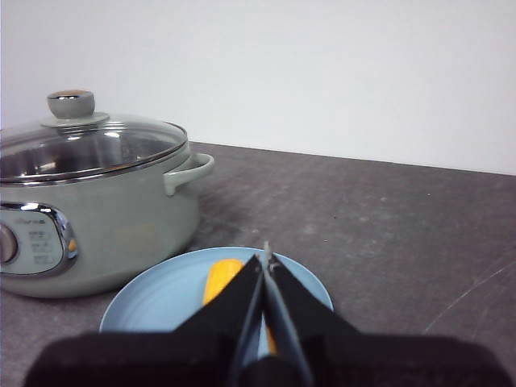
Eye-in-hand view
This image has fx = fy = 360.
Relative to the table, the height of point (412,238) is 0.00 metres.
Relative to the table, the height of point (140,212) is 0.09 metres.
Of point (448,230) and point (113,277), point (113,277) is higher.
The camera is 0.25 metres above the table.
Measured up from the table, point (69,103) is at 0.19 metres.
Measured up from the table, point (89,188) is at 0.13 metres.
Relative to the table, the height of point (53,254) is 0.07 metres.
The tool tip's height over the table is 0.17 metres.
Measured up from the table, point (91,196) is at 0.12 metres.
